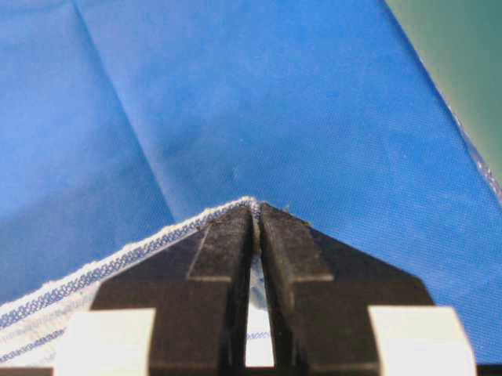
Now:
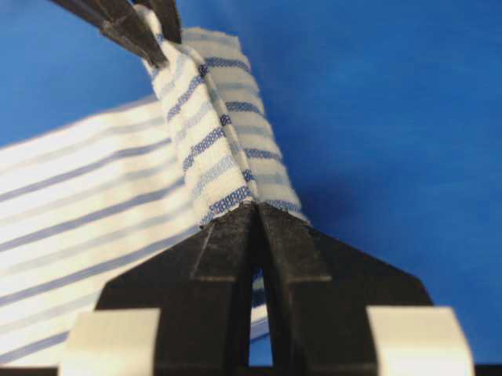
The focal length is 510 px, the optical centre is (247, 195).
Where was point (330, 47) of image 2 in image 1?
[217, 140]
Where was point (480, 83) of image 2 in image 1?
[366, 180]
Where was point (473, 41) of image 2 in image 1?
[361, 133]
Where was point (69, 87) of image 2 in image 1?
out of view
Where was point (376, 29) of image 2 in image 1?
[265, 119]
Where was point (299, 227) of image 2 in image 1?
on the gripper
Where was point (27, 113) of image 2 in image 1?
out of view
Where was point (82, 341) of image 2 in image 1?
on the gripper
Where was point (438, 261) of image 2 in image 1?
out of view
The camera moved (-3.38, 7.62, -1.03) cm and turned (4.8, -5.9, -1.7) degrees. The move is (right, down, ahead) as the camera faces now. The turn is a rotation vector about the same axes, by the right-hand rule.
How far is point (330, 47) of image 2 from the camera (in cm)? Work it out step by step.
In image 1: (217, 140)
Lens distortion: small
With the camera's turn undone = (217, 140) rotated by (-4.8, 5.9, 1.7) degrees = (271, 183)
Shift in y = 183 − 47 = 136 px
Pixels from centre = 183 − 195 = -12 px
Depth = (focal length × move down − pixels from centre × move ahead) / shift = (510 × 7.62 − (-12) × (-1.03)) / 136 = (3886.2 − 12.36) / 136 = 3873.84 / 136 = 28.5 cm
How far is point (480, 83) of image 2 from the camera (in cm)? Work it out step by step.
In image 1: (366, 180)
Lens distortion: small
With the camera's turn undone = (366, 180) rotated by (-4.8, 5.9, 1.7) degrees = (423, 227)
Shift in y = 227 − 83 = 144 px
Pixels from centre = 227 − 195 = 32 px
Depth = (focal length × move down − pixels from centre × move ahead) / shift = (510 × 7.62 − 32 × (-1.03)) / 144 = (3886.2 − (-32.96)) / 144 = 3919.16 / 144 = 27.2 cm
